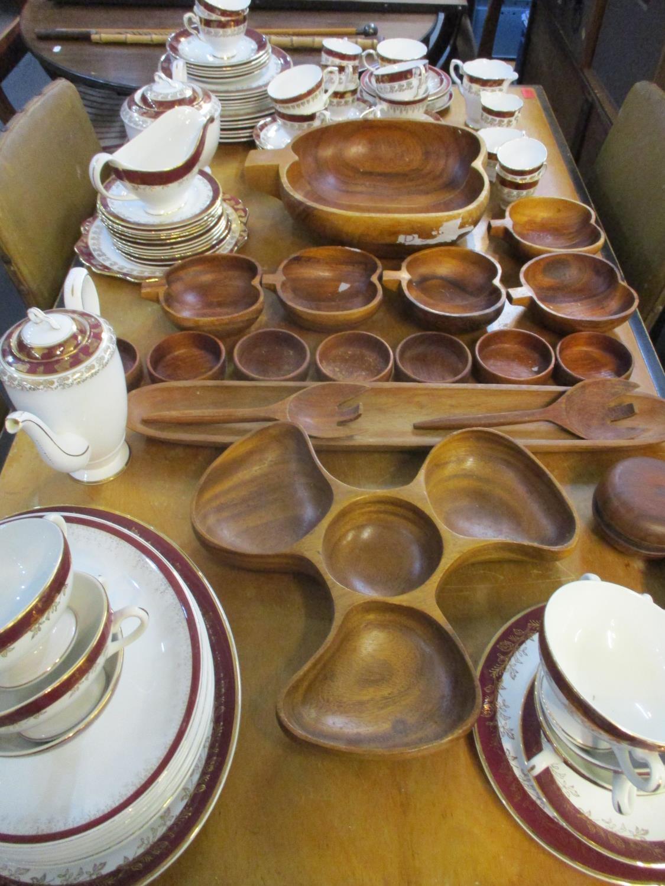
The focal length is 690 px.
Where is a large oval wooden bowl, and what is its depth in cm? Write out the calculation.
Position in the image: (379, 182)
Edge pixels: (246, 175), (487, 188)
Size in pixels = √((487 − 246)² + (188 − 175)²) = 241 px
Real size ≈ 39.2 cm
Depth = focal length × real size / size in pixels = 690 × 39.2 / 241 = 112.2 cm
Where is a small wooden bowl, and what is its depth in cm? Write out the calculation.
Position in the image: (574, 292)
Edge pixels: (508, 290), (636, 305)
Size in pixels = √((636 − 508)² + (305 − 290)²) = 129 px
Real size ≈ 18.8 cm
Depth = focal length × real size / size in pixels = 690 × 18.8 / 129 = 100.6 cm
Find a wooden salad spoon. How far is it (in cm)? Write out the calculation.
Position in the image: (292, 409)
Edge pixels: (143, 419), (361, 407)
Size in pixels = √((361 − 143)² + (419 − 407)²) = 218 px
Real size ≈ 26.2 cm
Depth = focal length × real size / size in pixels = 690 × 26.2 / 218 = 82.9 cm
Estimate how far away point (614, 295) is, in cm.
98.7
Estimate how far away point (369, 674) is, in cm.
66.6
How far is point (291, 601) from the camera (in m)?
0.717
